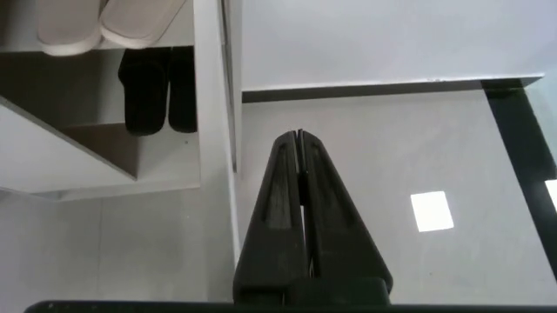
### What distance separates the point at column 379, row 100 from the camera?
111.5cm

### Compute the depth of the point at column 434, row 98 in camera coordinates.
114.2cm

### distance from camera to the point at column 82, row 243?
89.6cm

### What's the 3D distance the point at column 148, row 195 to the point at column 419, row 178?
97.6cm

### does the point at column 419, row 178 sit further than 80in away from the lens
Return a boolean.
false

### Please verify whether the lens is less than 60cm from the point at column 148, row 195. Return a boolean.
false

